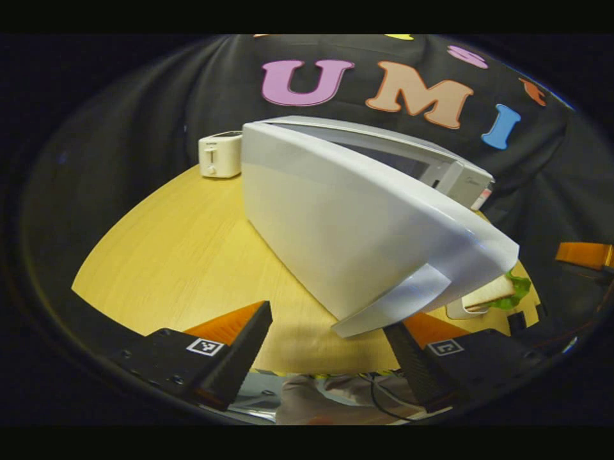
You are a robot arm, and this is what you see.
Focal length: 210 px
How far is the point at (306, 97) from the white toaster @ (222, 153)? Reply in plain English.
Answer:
The direct distance between the point at (306, 97) and the white toaster @ (222, 153) works out to 343 mm.
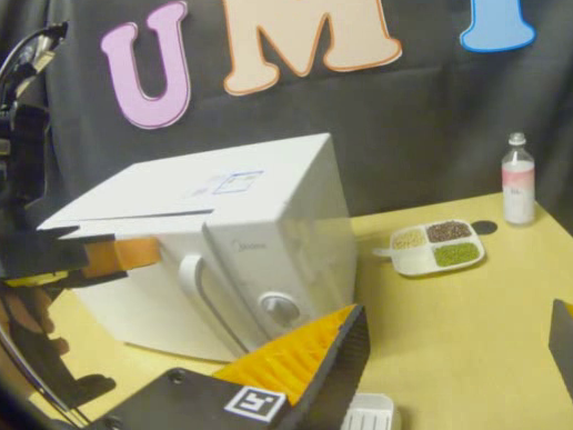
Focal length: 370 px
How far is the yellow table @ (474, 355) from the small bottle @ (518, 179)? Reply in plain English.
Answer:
The direct distance between the yellow table @ (474, 355) and the small bottle @ (518, 179) works out to 342 mm.
